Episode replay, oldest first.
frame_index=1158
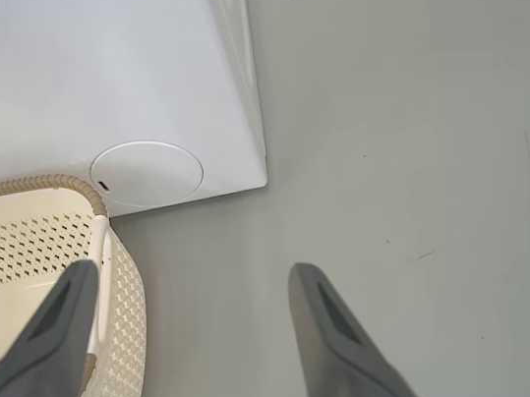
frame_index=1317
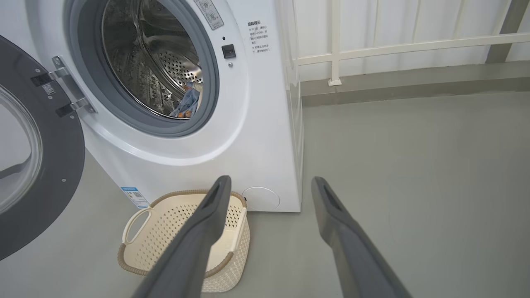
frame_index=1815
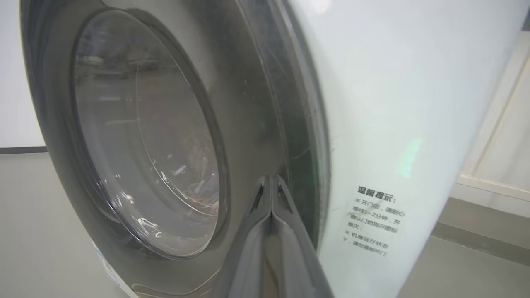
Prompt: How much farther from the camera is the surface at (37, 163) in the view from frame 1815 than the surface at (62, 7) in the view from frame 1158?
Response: 69.7 cm

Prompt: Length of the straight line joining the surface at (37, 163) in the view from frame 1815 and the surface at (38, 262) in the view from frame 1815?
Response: ~75.5 cm

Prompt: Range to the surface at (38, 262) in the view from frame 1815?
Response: ~50.7 cm

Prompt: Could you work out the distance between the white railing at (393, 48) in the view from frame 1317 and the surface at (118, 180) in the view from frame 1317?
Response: ~124.9 cm

